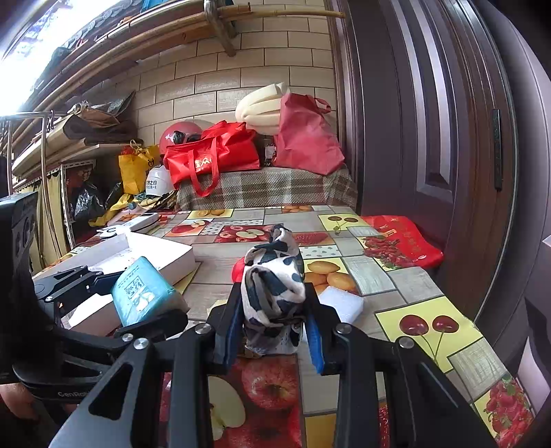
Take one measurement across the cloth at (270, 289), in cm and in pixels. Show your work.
True size ≈ 2.9 cm
Endpoints: (241, 290), (304, 288)
Size in the image = √((304 − 241)² + (290 − 288)²) = 63 px
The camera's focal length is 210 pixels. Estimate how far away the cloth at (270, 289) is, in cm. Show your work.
Distance = focal length × true size ÷ size in the image = 210 × 2.9 ÷ 63 = 9.7 cm
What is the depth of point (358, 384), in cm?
4.8
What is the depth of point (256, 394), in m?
0.144
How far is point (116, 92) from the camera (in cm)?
91.5
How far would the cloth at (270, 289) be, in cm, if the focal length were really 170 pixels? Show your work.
Distance = focal length × true size ÷ size in the image = 170 × 2.9 ÷ 63 = 7.8 cm
